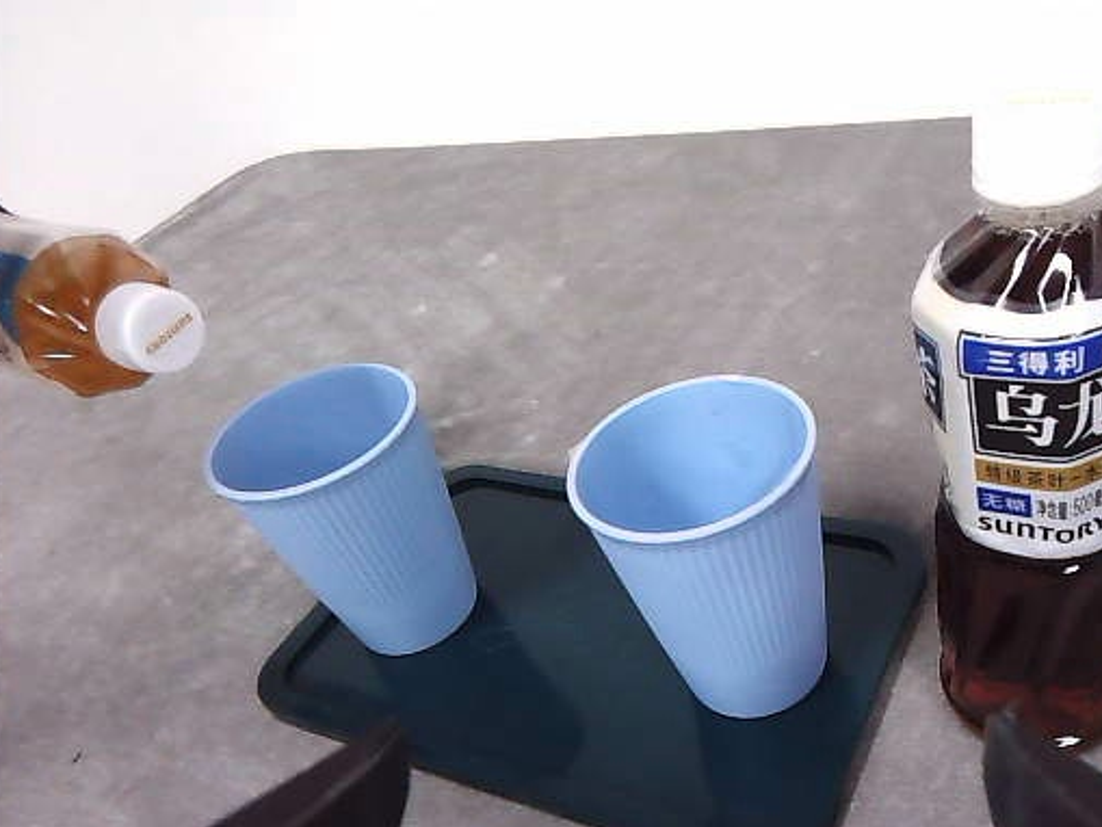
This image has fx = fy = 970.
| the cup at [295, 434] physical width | 73 millimeters |
